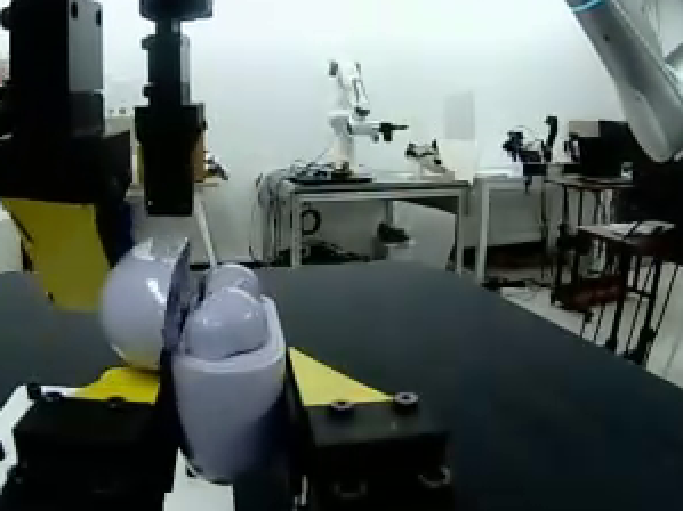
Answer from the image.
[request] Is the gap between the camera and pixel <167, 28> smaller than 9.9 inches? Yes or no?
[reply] Yes.
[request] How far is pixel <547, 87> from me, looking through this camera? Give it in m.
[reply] 3.510 metres.
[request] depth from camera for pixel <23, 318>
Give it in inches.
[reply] 17.6 inches.
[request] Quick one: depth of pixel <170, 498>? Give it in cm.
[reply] 22.1 centimetres.
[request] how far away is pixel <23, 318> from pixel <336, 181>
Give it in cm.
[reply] 195.3 centimetres.
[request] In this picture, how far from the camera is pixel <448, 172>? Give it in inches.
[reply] 101.0 inches.
